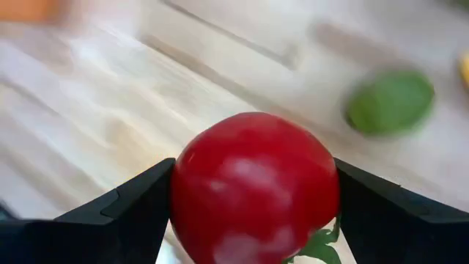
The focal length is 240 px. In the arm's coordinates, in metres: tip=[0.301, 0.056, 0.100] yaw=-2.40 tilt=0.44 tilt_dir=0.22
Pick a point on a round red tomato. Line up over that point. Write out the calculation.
Round red tomato: at (253, 187)
Going straight down, the gripper lands at: (255, 170)
Offset right in the image: about 0.010 m
Offset up in the image: about 0.006 m (measured in the arm's xy plane; from this camera angle, the point appears below the landing spot)
Image right, in the arm's axes = (cos(yaw), sin(yaw)) = (cos(-2.40), sin(-2.40)) = (-0.737, -0.675)
Image up, in the arm's axes = (-sin(yaw), cos(yaw)) = (0.675, -0.737)
Move = offset right * image right + offset up * image up = 0.010 * (-0.737, -0.675) + 0.006 * (0.675, -0.737) = (-0.003, -0.011) m
Target = tip + move = (0.301, 0.056) + (-0.003, -0.011) = (0.298, 0.045) m
Length of the move = sqrt((-0.003)^2 + (-0.011)^2) = 0.011 m
Lined up to begin with (within 0.02 m)? 0.011 < 0.02, so yes
